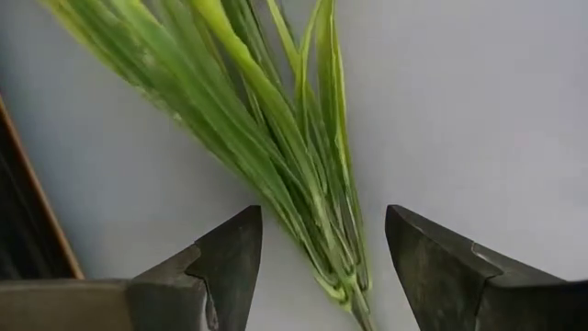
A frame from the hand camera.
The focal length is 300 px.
> Is the gap between the camera and point (298, 265) smaller than 0.3 meters?
Yes
> camera distance: point (489, 115) less than point (421, 290)?
No
> which one closer to camera, point (35, 23) or point (457, 216)?
Closer: point (35, 23)
> How far into the scene is point (548, 78), counting from the camera, in m?
The depth is 0.107 meters.
> How far does the camera sit from point (244, 105), in m?
0.101 meters.
> dist point (548, 78) to point (489, 115), in m?
I get 0.024 meters.
